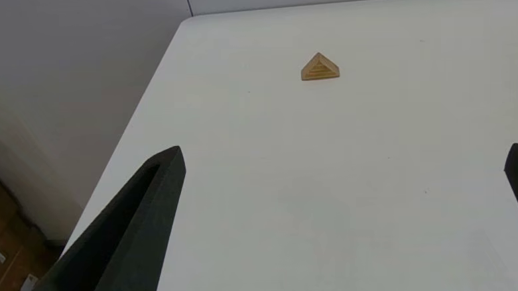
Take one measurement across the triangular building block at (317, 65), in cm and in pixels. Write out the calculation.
True span ≈ 4.0 cm
Edges: (303, 67), (335, 64)
Span in the image = √((335 - 303)² + (67 - 64)²) = 32 px
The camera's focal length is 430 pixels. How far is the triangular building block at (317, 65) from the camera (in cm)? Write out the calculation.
Distance = focal length · true span / span in the image = 430 · 4.0 / 32 = 53.8 cm
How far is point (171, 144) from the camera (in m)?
0.466
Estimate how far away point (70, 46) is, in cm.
74.8
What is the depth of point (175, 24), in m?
0.722
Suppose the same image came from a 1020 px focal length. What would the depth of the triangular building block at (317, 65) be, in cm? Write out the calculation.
Distance = focal length · true span / span in the image = 1020 · 4.0 / 32 = 127.5 cm
